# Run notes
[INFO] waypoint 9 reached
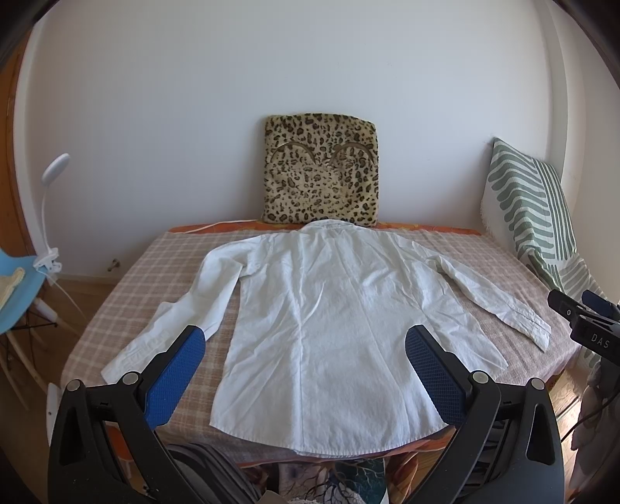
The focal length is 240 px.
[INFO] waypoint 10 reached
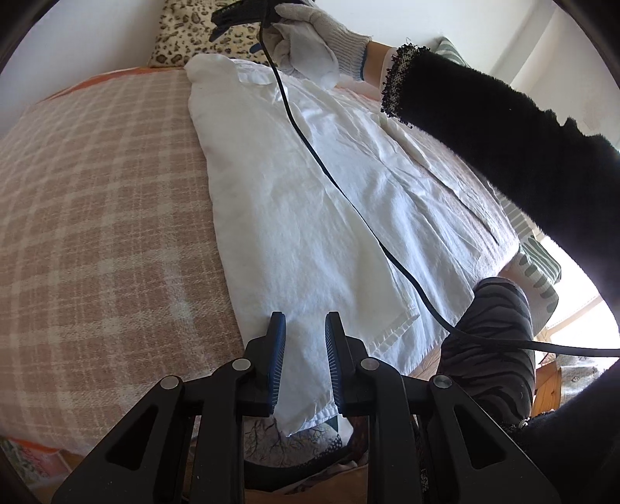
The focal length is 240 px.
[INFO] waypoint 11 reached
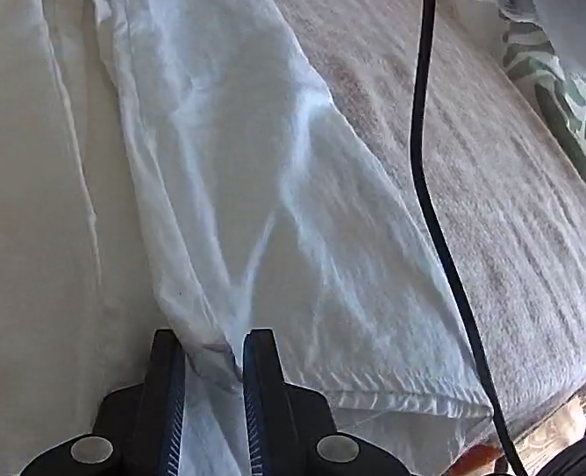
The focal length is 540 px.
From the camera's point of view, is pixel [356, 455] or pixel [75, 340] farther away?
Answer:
pixel [75, 340]
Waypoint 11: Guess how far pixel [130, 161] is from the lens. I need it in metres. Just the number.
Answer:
0.142
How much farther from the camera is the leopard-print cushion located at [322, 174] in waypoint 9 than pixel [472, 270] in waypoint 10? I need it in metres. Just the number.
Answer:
0.457
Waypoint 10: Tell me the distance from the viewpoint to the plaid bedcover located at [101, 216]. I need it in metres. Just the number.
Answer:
0.127
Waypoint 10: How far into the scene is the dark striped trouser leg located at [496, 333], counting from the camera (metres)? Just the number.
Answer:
0.196
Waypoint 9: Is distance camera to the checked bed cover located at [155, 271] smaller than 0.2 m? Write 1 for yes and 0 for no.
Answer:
0
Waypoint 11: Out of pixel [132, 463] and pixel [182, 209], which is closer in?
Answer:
pixel [132, 463]
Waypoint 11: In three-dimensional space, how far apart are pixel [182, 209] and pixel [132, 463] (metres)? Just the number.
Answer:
0.078
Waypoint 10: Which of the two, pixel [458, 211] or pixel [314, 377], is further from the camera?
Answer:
pixel [458, 211]
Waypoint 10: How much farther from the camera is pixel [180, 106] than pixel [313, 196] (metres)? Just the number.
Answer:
0.053
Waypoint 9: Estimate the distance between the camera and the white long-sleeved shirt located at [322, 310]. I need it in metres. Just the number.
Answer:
0.391
